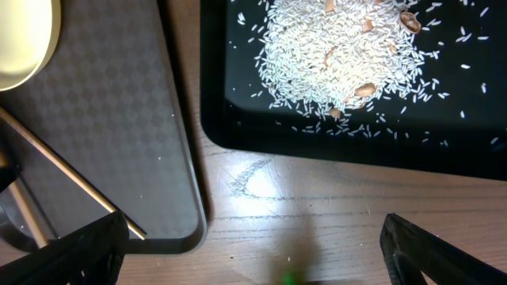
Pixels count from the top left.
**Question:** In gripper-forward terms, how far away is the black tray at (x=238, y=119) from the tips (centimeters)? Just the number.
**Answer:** 16.4

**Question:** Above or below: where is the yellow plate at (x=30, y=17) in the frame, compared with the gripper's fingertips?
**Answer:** above

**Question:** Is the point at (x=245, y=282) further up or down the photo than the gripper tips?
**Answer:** down

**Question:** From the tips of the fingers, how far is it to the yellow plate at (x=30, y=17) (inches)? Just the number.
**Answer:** 11.8

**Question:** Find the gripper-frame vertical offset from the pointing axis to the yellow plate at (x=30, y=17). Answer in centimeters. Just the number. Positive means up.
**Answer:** 7.8

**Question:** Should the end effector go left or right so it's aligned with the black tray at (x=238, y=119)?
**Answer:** left

